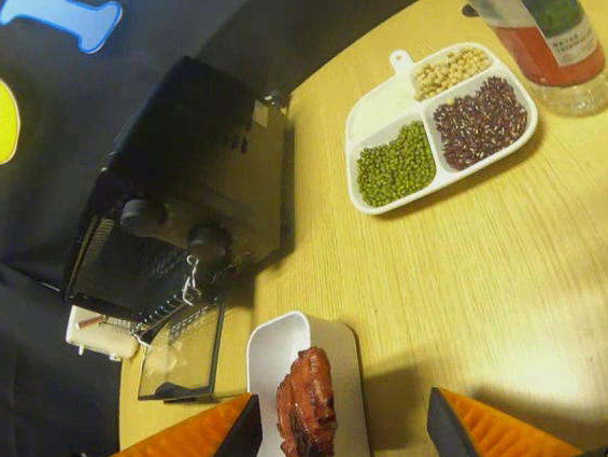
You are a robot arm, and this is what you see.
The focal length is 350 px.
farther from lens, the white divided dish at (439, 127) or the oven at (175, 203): The oven
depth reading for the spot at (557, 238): 138 mm
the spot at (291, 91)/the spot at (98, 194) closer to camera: The spot at (98, 194)
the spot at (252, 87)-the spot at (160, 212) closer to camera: The spot at (160, 212)
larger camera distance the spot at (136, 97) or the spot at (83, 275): The spot at (136, 97)
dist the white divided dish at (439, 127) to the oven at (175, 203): 206 mm
